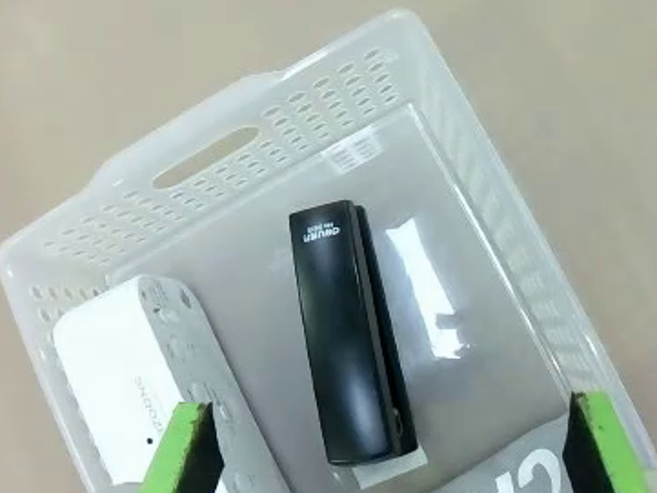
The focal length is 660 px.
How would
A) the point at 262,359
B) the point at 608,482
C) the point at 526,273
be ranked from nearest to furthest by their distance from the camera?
the point at 608,482 → the point at 526,273 → the point at 262,359

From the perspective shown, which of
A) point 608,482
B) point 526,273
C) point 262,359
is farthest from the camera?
point 262,359

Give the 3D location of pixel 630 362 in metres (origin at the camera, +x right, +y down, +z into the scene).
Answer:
(0.124, 0.049, 0.252)

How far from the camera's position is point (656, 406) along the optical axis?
0.814ft

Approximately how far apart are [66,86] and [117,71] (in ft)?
0.112

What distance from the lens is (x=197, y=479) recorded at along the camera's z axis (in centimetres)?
12.5

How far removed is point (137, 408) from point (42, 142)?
17.4 cm

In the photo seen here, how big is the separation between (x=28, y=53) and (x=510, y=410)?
316 mm

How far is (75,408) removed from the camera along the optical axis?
24.8cm

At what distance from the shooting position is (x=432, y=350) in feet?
0.902

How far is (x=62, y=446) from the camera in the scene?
327 millimetres

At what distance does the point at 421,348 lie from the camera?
276 millimetres

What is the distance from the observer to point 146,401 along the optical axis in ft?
0.787

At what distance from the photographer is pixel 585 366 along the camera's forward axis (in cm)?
23.7

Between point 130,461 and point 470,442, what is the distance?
0.139 metres

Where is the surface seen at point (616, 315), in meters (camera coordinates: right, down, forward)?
(0.118, 0.029, 0.255)

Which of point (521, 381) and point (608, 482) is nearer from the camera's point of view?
point (608, 482)

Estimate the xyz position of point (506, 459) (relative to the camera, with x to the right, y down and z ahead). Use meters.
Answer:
(0.072, 0.087, 0.254)

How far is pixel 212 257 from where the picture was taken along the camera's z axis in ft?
1.001

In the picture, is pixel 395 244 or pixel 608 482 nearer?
pixel 608 482

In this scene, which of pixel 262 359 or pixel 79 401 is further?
pixel 262 359

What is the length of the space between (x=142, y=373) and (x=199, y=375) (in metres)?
0.027

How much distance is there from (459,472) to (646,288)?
0.110 m
